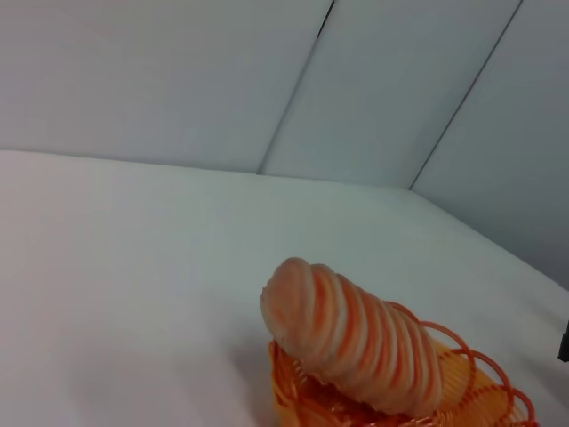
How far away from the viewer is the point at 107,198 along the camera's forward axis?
443mm

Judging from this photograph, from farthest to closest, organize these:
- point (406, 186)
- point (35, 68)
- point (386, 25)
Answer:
1. point (406, 186)
2. point (386, 25)
3. point (35, 68)

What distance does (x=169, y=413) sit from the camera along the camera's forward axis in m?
0.27

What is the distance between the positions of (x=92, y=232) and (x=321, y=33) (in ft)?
1.22

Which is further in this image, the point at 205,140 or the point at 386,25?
the point at 386,25

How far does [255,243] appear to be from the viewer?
0.49 meters

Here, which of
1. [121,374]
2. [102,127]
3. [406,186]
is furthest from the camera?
[406,186]

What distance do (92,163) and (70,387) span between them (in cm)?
27.6

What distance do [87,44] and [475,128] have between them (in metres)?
0.70

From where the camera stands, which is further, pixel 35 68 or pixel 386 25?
pixel 386 25

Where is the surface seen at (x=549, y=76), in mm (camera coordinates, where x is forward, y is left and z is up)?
(875, -434, 224)

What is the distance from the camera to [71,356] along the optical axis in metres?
0.28

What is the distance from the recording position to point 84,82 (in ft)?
1.52

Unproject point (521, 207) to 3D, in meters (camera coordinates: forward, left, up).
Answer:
(0.911, -0.405, 0.014)

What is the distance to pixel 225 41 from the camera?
0.54 m

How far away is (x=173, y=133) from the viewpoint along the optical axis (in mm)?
556

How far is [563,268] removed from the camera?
89.3cm

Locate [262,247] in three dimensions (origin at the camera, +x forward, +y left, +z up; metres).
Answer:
(0.487, 0.014, -0.029)

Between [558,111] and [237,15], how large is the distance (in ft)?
1.95

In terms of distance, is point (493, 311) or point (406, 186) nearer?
point (493, 311)

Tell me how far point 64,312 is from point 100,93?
24.0 centimetres

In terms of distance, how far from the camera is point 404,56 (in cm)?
75.6

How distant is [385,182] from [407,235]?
0.22 metres
